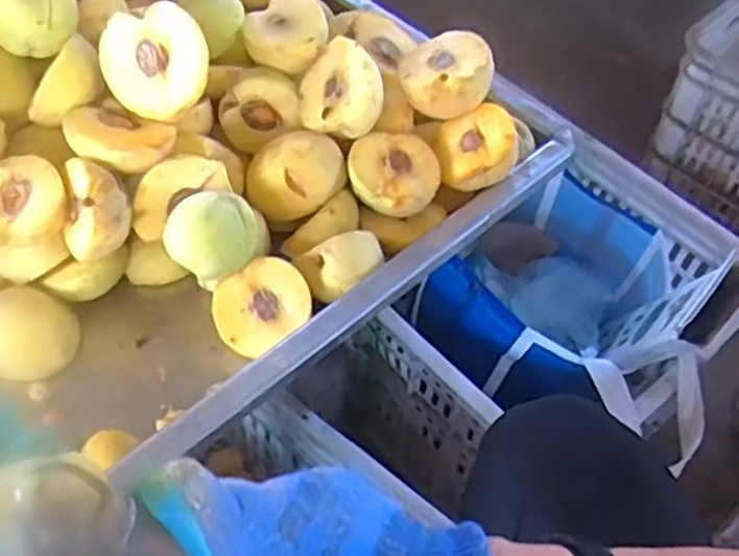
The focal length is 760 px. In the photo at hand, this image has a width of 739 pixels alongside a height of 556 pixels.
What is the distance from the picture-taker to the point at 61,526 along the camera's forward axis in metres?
0.29

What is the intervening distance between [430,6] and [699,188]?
834 millimetres

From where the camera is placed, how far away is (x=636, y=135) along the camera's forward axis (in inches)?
68.00

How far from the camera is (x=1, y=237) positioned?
1.649 ft

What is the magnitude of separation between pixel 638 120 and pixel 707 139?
54.1 cm

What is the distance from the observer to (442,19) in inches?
69.88

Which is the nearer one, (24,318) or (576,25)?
(24,318)

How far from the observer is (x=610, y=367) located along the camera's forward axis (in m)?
0.69

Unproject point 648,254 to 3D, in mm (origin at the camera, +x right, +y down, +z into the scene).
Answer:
(302, -25, 827)

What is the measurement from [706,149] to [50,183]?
3.285 feet

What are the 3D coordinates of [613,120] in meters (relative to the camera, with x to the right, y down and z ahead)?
(0.559, -0.360, 1.749)

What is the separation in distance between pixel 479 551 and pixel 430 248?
27.6 centimetres

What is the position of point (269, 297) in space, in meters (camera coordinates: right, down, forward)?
(-0.069, 0.013, 0.525)

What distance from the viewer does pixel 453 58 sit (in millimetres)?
592

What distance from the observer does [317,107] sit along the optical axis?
580 millimetres

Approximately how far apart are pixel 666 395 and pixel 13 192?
0.58 m

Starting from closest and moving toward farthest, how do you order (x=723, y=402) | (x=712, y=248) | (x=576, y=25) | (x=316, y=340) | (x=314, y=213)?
1. (x=316, y=340)
2. (x=314, y=213)
3. (x=712, y=248)
4. (x=723, y=402)
5. (x=576, y=25)

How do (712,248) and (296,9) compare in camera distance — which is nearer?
(296,9)

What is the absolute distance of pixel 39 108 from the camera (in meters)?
0.53

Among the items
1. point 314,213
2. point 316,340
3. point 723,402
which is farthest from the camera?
point 723,402

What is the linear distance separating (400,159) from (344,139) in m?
0.04

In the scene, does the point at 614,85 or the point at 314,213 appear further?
the point at 614,85

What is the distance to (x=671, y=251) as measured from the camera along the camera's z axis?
90.1 centimetres
